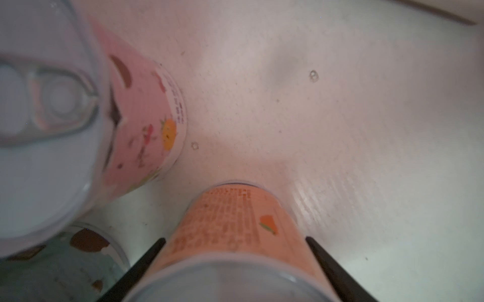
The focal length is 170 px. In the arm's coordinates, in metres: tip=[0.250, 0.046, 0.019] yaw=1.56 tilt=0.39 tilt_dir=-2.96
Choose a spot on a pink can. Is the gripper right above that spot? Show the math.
Pink can: at (146, 125)
Where the gripper would land: (231, 234)
Gap right in the picture: about -0.026 m
Gap up in the picture: about 0.062 m
Picture right, in the arm's axes = (cos(yaw), sin(yaw)) = (cos(1.56), sin(1.56)) = (0.011, 1.000)
Picture up, in the arm's axes = (-sin(yaw), cos(yaw)) = (-1.000, 0.011)
Move = gap right * picture right + gap up * picture up = -0.026 * (0.011, 1.000) + 0.062 * (-1.000, 0.011) = (-0.062, -0.025) m
New position = tip + move = (0.250, 0.046) + (-0.062, -0.025) = (0.188, 0.021) m
Length of the move = sqrt((-0.062)^2 + (-0.025)^2) = 0.067 m
Lined up (within 0.02 m)? 0.067 >= 0.02, so no
